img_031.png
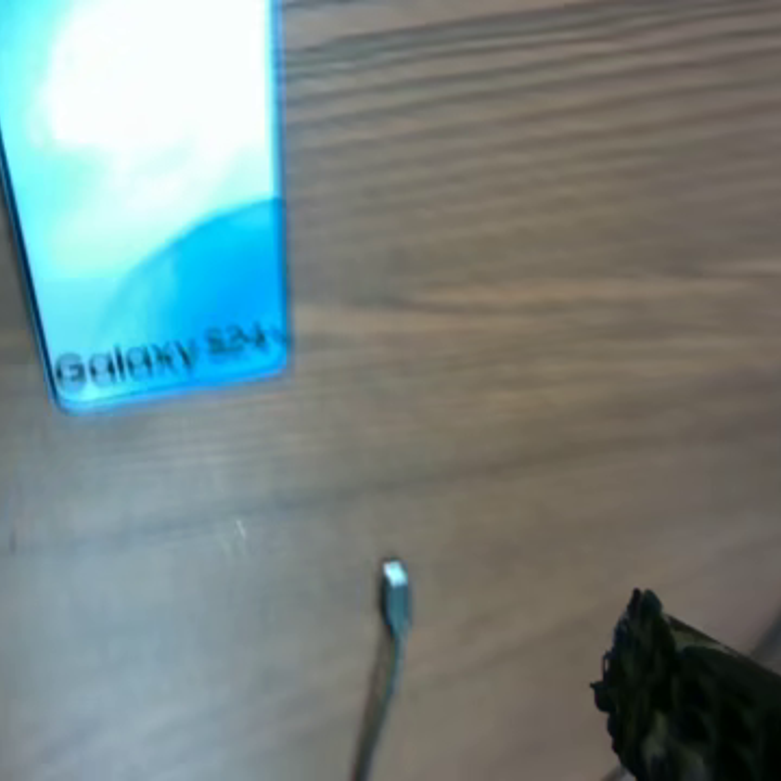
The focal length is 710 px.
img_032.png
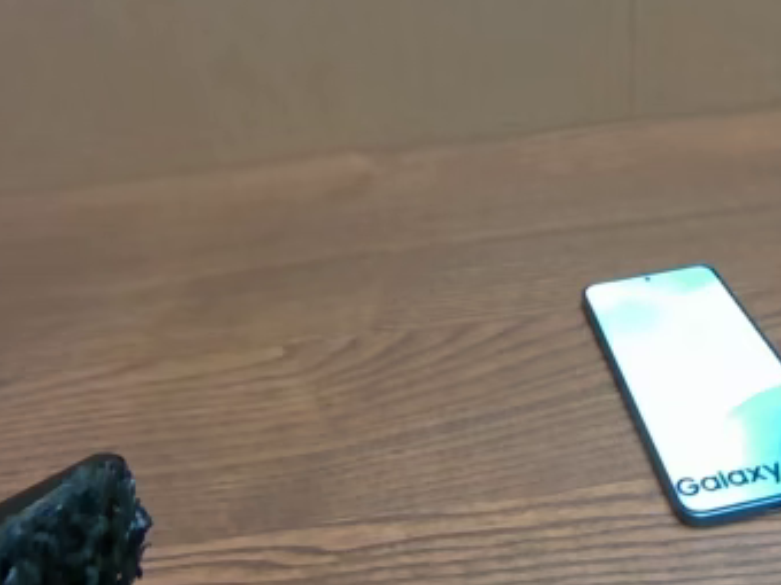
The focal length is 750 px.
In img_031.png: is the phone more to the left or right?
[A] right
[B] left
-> [B]
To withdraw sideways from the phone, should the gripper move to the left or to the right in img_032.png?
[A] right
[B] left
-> [B]
